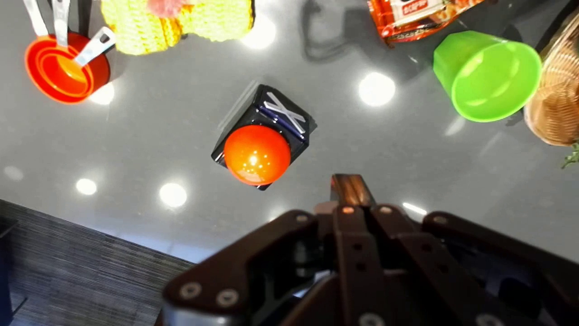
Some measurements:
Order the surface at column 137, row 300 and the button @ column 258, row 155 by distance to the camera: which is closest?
Closer: the button @ column 258, row 155
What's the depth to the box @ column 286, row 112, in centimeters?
Around 45.2 cm.
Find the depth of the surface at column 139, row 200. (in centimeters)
I'd estimate 61.7 cm.
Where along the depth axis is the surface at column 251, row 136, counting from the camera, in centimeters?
It's roughly 41.8 cm from the lens.
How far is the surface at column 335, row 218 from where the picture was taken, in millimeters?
Depth: 123 mm.
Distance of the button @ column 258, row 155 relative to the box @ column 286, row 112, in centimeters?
roughly 7.8 cm
